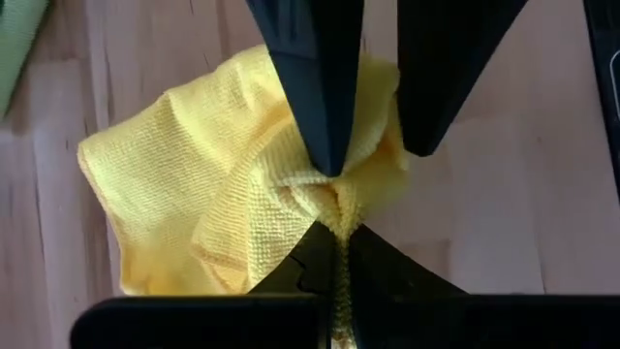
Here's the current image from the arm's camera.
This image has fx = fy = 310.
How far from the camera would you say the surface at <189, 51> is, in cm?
about 20.5 centimeters
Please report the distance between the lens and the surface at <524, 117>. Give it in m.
about 0.192 meters
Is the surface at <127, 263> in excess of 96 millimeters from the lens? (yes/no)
yes
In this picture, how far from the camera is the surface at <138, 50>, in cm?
about 20.7 centimeters
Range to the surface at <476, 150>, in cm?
about 19.2 centimeters
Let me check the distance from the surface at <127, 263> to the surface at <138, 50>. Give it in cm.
about 13.7 centimeters
